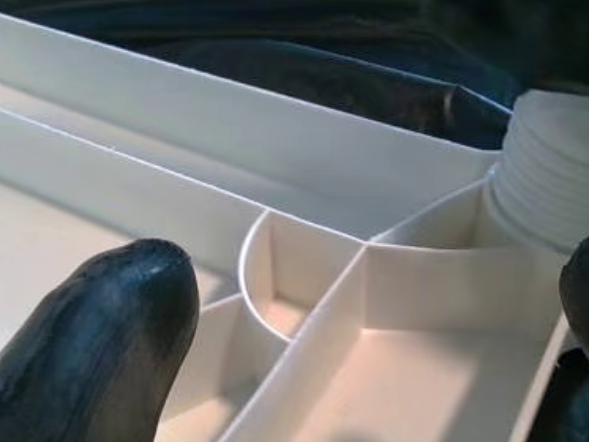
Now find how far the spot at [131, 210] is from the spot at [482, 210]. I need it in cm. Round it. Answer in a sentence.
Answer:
The direct distance between the spot at [482, 210] and the spot at [131, 210] works out to 11 centimeters.
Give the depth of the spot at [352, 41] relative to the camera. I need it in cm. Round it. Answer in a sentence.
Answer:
The camera is separated from the spot at [352, 41] by 34 centimeters.
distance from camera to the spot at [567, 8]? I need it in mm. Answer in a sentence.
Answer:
The range from the camera to the spot at [567, 8] is 110 millimeters.
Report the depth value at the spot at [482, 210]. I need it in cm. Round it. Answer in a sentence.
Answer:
Seen from the camera, the spot at [482, 210] lies at a depth of 18 centimeters.
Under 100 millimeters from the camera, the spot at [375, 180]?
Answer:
no
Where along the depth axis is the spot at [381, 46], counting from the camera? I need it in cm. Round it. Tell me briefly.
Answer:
The spot at [381, 46] is at a depth of 33 centimeters.
